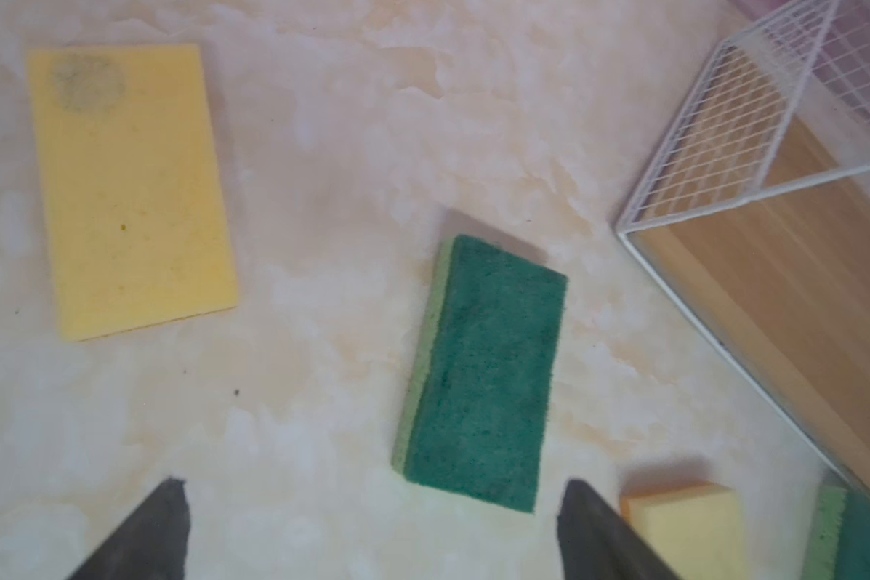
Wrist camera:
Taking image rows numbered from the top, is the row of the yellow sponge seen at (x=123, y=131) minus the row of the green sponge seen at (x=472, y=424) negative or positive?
Negative.
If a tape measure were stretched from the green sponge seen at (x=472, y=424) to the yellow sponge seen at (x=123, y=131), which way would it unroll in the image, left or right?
Left.
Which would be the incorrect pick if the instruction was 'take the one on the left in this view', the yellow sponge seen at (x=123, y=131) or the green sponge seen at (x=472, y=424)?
The green sponge.
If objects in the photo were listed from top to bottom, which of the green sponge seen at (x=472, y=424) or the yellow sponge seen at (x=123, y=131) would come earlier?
The yellow sponge.
